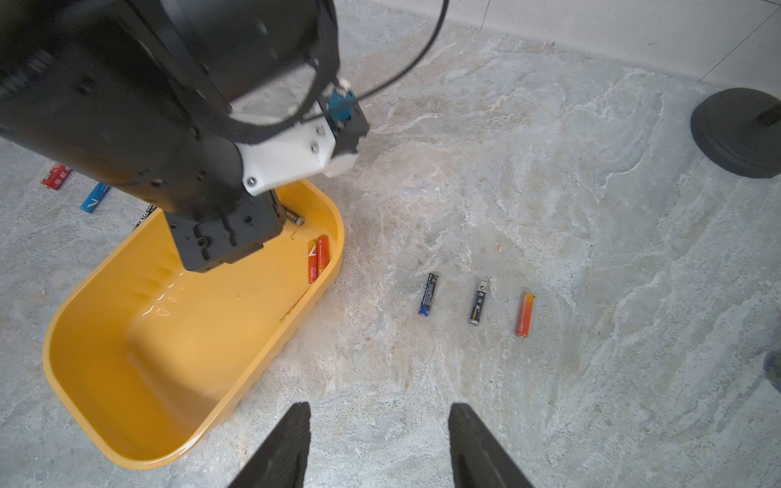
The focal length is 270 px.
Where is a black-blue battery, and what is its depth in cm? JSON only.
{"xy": [424, 310], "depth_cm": 28.2}
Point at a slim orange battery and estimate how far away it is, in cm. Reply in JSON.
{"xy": [321, 246], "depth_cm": 30.3}
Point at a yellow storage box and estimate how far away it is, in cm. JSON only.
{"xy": [164, 339], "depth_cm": 28.6}
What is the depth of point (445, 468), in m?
0.247
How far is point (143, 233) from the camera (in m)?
0.256
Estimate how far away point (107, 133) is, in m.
0.112
